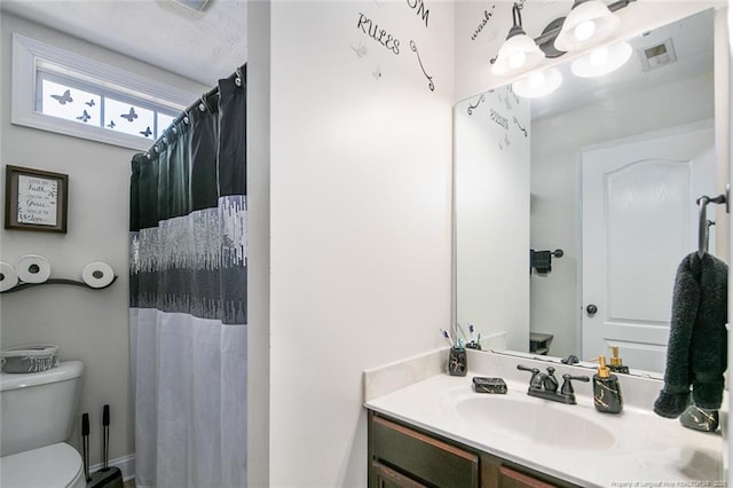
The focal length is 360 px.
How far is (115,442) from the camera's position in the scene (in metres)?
2.07

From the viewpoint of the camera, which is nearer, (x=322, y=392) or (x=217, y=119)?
(x=322, y=392)

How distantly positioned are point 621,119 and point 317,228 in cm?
109

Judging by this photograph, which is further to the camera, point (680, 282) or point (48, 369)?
point (48, 369)

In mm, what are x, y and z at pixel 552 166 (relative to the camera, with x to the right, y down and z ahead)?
(713, -296, 1365)

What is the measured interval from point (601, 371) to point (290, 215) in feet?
3.42

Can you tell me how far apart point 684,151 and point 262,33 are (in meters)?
1.27

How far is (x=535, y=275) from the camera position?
1401mm

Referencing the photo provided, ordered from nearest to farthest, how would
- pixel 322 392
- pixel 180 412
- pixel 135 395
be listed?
pixel 322 392
pixel 180 412
pixel 135 395

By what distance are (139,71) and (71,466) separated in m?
2.10

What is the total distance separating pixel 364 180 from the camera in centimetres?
115

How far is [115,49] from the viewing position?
2.08m

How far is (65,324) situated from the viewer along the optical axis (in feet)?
6.31

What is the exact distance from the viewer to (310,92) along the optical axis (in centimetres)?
100

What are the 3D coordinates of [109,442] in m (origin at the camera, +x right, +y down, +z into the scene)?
(-1.48, 1.14, 2.05)

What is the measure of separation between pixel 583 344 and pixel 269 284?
1088mm

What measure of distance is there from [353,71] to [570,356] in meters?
1.21

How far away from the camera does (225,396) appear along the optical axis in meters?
1.19

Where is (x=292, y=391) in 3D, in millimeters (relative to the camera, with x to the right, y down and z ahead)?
(-195, 389, 940)

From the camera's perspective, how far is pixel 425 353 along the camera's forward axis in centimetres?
137

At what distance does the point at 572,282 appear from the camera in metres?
1.31

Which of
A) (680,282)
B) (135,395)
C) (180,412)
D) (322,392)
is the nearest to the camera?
(680,282)

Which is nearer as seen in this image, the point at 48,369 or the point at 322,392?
the point at 322,392
